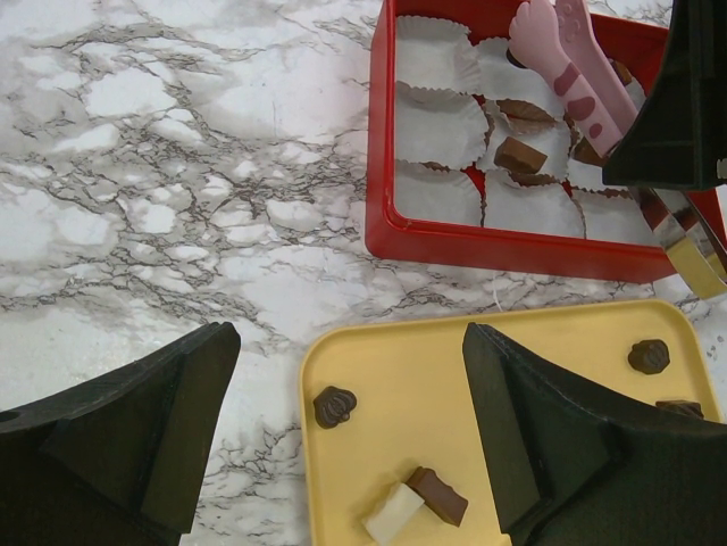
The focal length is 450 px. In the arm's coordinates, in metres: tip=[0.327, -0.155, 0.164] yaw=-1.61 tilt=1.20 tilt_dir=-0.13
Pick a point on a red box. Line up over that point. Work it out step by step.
Red box: at (398, 238)
Spot straight below the gripper: (306, 377)
Offset right in the image ≈ 0.050 m
Offset up in the image ≈ 0.082 m
Image right, in the arm's axes = (cos(yaw), sin(yaw)) = (cos(-1.61), sin(-1.61)) = (-0.039, -0.999)
Image up, in the arm's axes = (-sin(yaw), cos(yaw)) = (0.999, -0.039)
Move = offset right · image right + offset up · image up = 0.050 · (-0.039, -0.999) + 0.082 · (0.999, -0.039) = (0.080, -0.053) m
Goal = tip + move = (0.327, -0.155) + (0.080, -0.053) = (0.407, -0.208) m
Distance to move = √(0.080² + (-0.053)²) = 0.096 m
Already lined up (within 0.02 m)? 0.096 ≥ 0.02, so no
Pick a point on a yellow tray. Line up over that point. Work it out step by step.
Yellow tray: at (412, 420)
Spot straight below the gripper: (306, 377)
Offset right in the image ≈ 0.071 m
Offset up in the image ≈ -0.026 m
Image right, in the arm's axes = (cos(yaw), sin(yaw)) = (cos(-1.61), sin(-1.61)) = (-0.039, -0.999)
Image up, in the arm's axes = (-sin(yaw), cos(yaw)) = (0.999, -0.039)
Move = offset right · image right + offset up · image up = 0.071 · (-0.039, -0.999) + (-0.026) · (0.999, -0.039) = (-0.029, -0.070) m
Goal = tip + move = (0.327, -0.155) + (-0.029, -0.070) = (0.298, -0.225) m
Distance to move = √((-0.029)² + (-0.070)²) = 0.076 m
Already lined up (within 0.02 m)? 0.076 ≥ 0.02, so no
